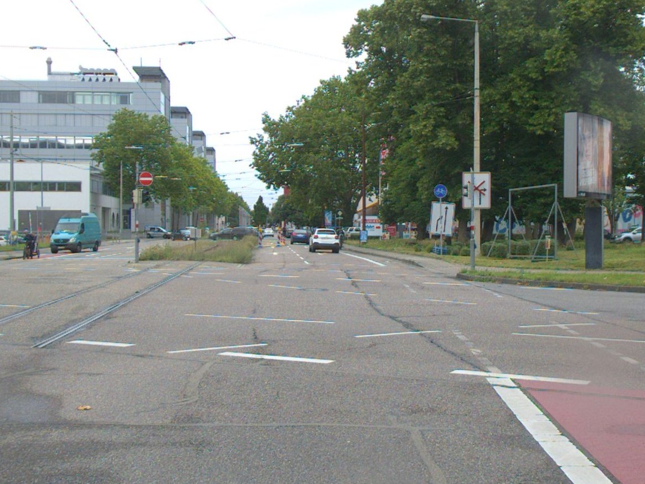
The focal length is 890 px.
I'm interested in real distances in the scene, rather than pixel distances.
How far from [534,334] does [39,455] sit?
8599 mm

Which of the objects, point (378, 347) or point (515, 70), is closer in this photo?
point (378, 347)

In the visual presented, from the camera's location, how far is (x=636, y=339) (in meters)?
12.6

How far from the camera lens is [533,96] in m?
55.8

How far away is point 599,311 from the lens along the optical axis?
17.0 metres

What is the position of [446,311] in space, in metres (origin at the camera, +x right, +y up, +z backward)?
(2.36, -1.27, -16.86)

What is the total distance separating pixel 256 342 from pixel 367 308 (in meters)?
5.63

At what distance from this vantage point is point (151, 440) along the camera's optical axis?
261 inches

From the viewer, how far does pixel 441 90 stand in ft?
195

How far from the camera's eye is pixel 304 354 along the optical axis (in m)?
11.0

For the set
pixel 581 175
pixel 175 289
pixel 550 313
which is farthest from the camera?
pixel 581 175

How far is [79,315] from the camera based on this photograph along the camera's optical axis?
16208 mm

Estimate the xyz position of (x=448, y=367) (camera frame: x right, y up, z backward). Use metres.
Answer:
(1.41, -1.34, -9.92)

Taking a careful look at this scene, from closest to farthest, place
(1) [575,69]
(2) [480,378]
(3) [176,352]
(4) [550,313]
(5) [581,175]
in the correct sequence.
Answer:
(2) [480,378], (3) [176,352], (4) [550,313], (5) [581,175], (1) [575,69]

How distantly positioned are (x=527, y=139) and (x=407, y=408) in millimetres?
54491

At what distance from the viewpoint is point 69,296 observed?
20698 millimetres

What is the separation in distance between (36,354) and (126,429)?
4.56 metres

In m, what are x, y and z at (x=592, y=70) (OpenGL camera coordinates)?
(16.65, 10.03, -54.22)

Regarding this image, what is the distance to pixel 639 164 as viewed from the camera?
191 feet

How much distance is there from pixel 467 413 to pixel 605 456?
155 centimetres

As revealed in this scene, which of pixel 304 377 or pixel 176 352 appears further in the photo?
pixel 176 352

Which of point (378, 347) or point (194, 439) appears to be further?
point (378, 347)

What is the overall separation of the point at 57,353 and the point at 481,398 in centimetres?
552
